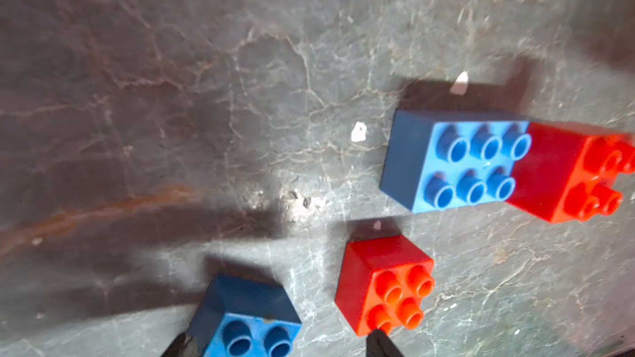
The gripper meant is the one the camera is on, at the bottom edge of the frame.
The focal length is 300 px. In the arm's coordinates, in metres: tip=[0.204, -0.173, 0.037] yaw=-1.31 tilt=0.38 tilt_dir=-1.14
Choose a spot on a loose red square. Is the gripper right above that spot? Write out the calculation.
Loose red square: pixel (385, 286)
Where the gripper would land: (272, 326)
Offset right in the picture ≈ 0.045 m
Offset up in the picture ≈ 0.002 m
Picture right, in the arm's axes = (cos(yaw), sin(yaw)) = (cos(-1.31), sin(-1.31)) = (0.258, -0.966)
Picture up, in the arm's axes = (-sin(yaw), cos(yaw)) = (0.966, 0.258)
Move = offset right * picture right + offset up * picture up = 0.045 * (0.258, -0.966) + 0.002 * (0.966, 0.258) = (0.014, -0.043) m
Goal = tip + move = (0.204, -0.173) + (0.014, -0.043) = (0.218, -0.216) m
Length of the move = sqrt(0.014^2 + (-0.043)^2) = 0.045 m
Lined up (within 0.02 m)? 0.045 >= 0.02, so no
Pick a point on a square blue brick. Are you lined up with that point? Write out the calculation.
Square blue brick: pixel (245, 355)
Where the gripper would land: (272, 326)
Offset right in the picture ≈ -0.010 m
Offset up in the picture ≈ -0.003 m
Picture right, in the arm's axes = (cos(yaw), sin(yaw)) = (cos(-1.31), sin(-1.31)) = (0.258, -0.966)
Picture up, in the arm's axes = (-sin(yaw), cos(yaw)) = (0.966, 0.258)
Move = offset right * picture right + offset up * picture up = -0.010 * (0.258, -0.966) + (-0.003) * (0.966, 0.258) = (-0.005, 0.009) m
Goal = tip + move = (0.204, -0.173) + (-0.005, 0.009) = (0.199, -0.164) m
Length of the move = sqrt((-0.005)^2 + 0.009^2) = 0.010 m
Lined up (within 0.02 m)? 0.010 < 0.02, so yes
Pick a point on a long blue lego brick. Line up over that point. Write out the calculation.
Long blue lego brick: pixel (451, 164)
Where the gripper would land: (272, 326)
Offset right in the picture ≈ 0.068 m
Offset up in the picture ≈ 0.045 m
Picture right, in the arm's axes = (cos(yaw), sin(yaw)) = (cos(-1.31), sin(-1.31)) = (0.258, -0.966)
Picture up, in the arm's axes = (-sin(yaw), cos(yaw)) = (0.966, 0.258)
Move = offset right * picture right + offset up * picture up = 0.068 * (0.258, -0.966) + 0.045 * (0.966, 0.258) = (0.061, -0.054) m
Goal = tip + move = (0.204, -0.173) + (0.061, -0.054) = (0.265, -0.227) m
Length of the move = sqrt(0.061^2 + (-0.054)^2) = 0.081 m
Lined up before moving (within 0.02 m)? 0.081 >= 0.02, so no
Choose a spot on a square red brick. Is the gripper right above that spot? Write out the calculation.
Square red brick: pixel (581, 170)
Where the gripper would land: (272, 326)
Offset right in the picture ≈ 0.108 m
Offset up in the picture ≈ 0.044 m
Picture right, in the arm's axes = (cos(yaw), sin(yaw)) = (cos(-1.31), sin(-1.31)) = (0.258, -0.966)
Picture up, in the arm's axes = (-sin(yaw), cos(yaw)) = (0.966, 0.258)
Move = offset right * picture right + offset up * picture up = 0.108 * (0.258, -0.966) + 0.044 * (0.966, 0.258) = (0.070, -0.093) m
Goal = tip + move = (0.204, -0.173) + (0.070, -0.093) = (0.274, -0.266) m
Length of the move = sqrt(0.070^2 + (-0.093)^2) = 0.116 m
Lined up (within 0.02 m)? 0.116 >= 0.02, so no
